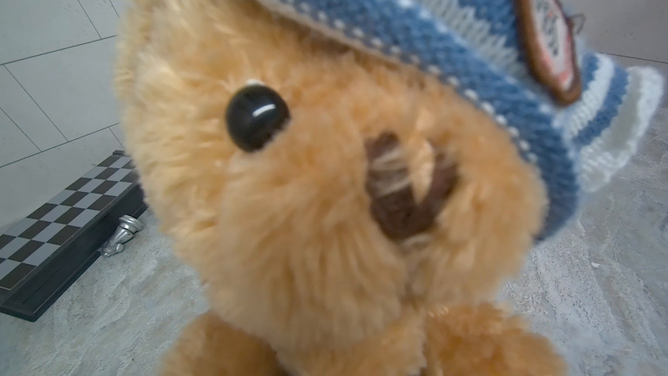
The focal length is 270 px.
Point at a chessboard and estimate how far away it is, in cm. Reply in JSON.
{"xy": [28, 266], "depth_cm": 31.8}
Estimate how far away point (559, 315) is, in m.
0.25
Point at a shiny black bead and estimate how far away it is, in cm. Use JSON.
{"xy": [257, 110], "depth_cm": 5.5}
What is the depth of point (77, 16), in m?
0.41
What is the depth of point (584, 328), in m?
0.24
